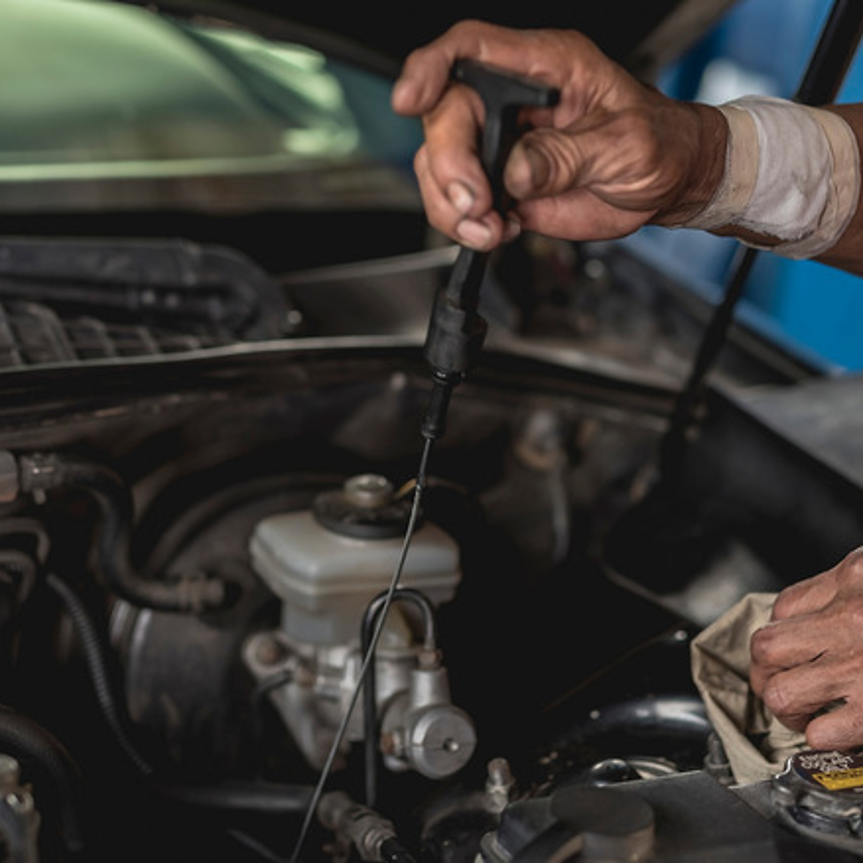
<question>How wide is the master cylinder where the fingers would close on it? (Unit: centimetres)</question>
<answer>11.2 centimetres</answer>
<question>What's the real length of the black dipstick handle near (469,265), longest dimension? (Unit: centimetres)</question>
<answer>16.4 centimetres</answer>
<question>i need the depth for the black dipstick handle near (469,265)
(Unit: centimetres)</question>
<answer>92.3 centimetres</answer>
